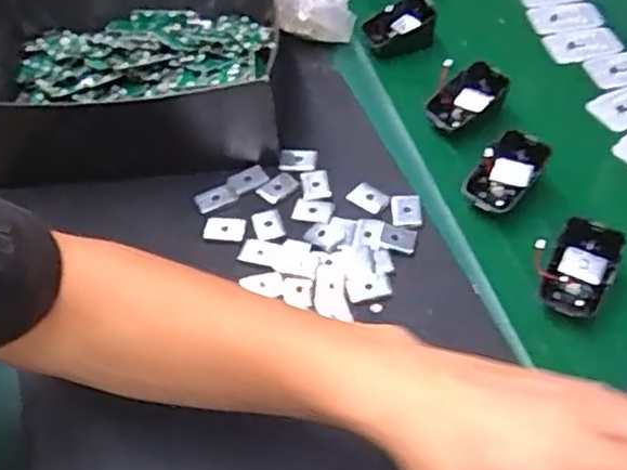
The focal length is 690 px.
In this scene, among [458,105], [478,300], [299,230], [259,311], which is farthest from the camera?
[458,105]

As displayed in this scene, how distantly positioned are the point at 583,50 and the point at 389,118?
0.712ft

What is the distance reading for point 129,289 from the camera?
0.36 m

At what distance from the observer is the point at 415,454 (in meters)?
0.30

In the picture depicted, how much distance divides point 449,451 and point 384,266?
0.702 ft

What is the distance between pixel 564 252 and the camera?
0.48m

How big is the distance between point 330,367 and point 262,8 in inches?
16.78

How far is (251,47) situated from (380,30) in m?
0.13

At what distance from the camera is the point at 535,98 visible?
62.7 centimetres

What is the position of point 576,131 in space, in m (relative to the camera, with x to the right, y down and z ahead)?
(0.233, -0.091, 0.594)

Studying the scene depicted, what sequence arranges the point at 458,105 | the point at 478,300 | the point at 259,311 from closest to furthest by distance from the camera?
the point at 259,311, the point at 478,300, the point at 458,105

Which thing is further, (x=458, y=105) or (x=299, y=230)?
(x=458, y=105)

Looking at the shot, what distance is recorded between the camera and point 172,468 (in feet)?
1.34

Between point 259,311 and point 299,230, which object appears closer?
point 259,311

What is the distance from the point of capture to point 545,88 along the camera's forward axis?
63.2cm

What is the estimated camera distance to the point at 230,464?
409 millimetres

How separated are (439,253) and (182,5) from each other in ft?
1.14

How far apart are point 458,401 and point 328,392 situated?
5.9cm

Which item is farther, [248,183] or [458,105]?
[458,105]

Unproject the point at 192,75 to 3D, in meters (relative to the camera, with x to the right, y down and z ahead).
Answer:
(-0.102, -0.137, 0.611)

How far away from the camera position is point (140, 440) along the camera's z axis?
1.379 ft

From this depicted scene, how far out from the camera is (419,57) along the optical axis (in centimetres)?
66.1

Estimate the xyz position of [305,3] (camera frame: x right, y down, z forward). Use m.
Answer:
(-0.005, -0.207, 0.632)
